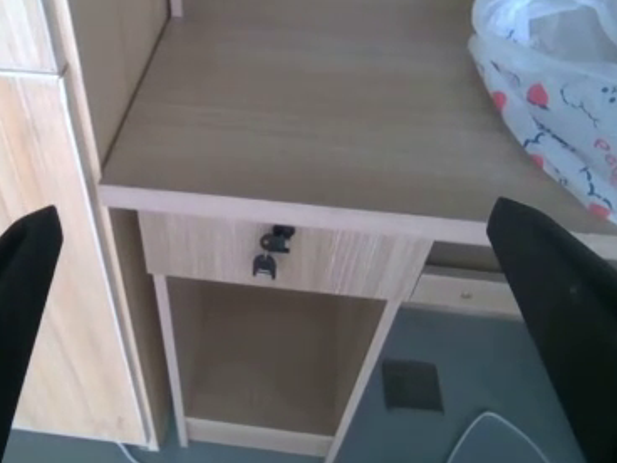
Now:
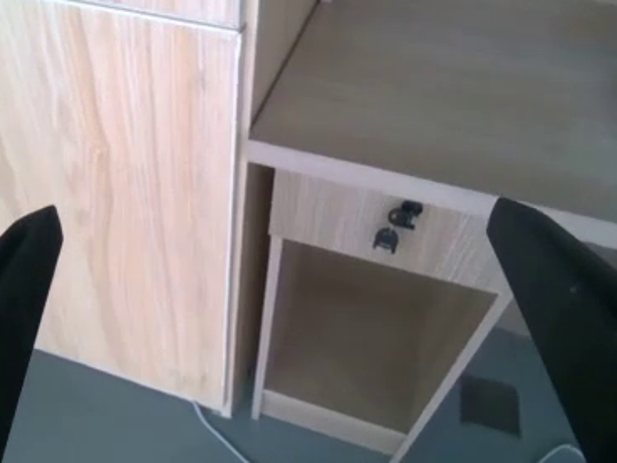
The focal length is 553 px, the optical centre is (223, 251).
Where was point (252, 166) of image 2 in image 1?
[113, 211]
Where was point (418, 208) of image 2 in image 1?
[289, 231]
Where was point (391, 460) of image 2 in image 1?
[325, 462]
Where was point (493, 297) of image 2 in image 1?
[384, 303]
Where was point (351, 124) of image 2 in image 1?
[209, 151]
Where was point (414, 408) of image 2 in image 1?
[337, 410]
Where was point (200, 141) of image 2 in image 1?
[49, 192]
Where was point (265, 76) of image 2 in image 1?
[113, 109]
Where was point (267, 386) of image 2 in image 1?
[188, 415]
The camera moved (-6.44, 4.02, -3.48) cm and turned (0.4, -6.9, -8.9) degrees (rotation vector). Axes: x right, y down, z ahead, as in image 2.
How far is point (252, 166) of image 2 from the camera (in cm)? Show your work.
Same point in image 1: (113, 211)
Lens distortion: small
With the camera's turn undone = (113, 211) rotated by (-0.4, 6.9, 8.9) degrees = (188, 204)
Parallax in x = 188 - 252 = -64 px
Pixels from centre = 188 - 223 = -35 px
Depth = (focal length · move right - pixels from centre · move ahead) / parallax = (553 · (-6.44) - (-35) · (-3.48)) / (-64) = (-3561.32 - 121.8) / (-64) = -3683.12 / (-64) = 57.5 cm
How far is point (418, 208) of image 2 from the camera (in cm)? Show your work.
Same point in image 1: (289, 231)
Lens distortion: small
With the camera's turn undone = (289, 231) rotated by (-0.4, 6.9, 8.9) degrees = (360, 250)
Parallax in x = 360 - 418 = -58 px
Pixels from centre = 360 - 223 = 137 px
Depth = (focal length · move right - pixels from centre · move ahead) / parallax = (553 · (-6.44) - 137 · (-3.48)) / (-58) = (-3561.32 - (-476.76)) / (-58) = -3084.56 / (-58) = 53.2 cm
